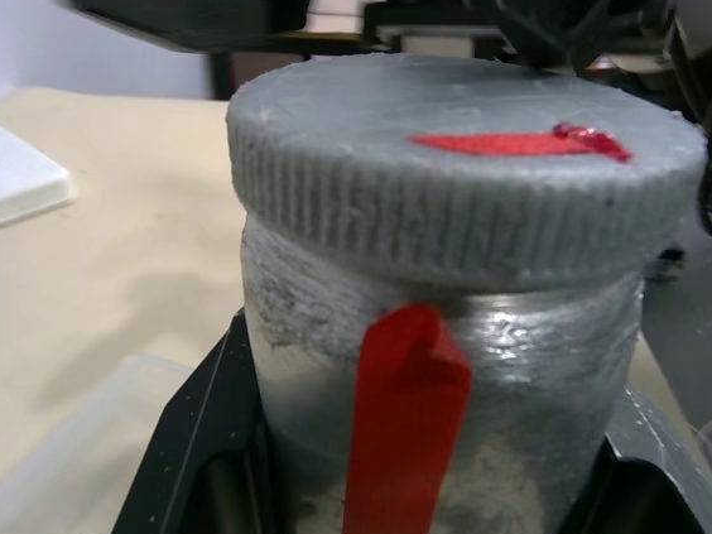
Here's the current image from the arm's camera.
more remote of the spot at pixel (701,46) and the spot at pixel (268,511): The spot at pixel (701,46).
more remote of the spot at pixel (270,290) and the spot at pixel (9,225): The spot at pixel (9,225).
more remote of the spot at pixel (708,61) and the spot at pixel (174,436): The spot at pixel (708,61).
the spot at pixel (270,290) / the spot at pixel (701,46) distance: 23 cm.
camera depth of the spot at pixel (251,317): 6 cm.
